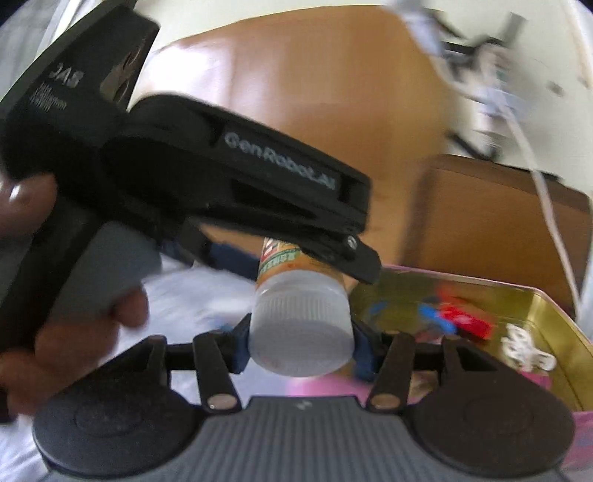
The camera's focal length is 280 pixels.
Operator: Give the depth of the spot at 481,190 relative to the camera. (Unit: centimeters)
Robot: It's 33.4 cm away.
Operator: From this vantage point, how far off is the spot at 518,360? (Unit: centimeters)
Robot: About 24.1 cm.
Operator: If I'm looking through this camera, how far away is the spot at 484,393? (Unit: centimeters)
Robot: About 5.1 cm.
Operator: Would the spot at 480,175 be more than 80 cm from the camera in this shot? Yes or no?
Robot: No
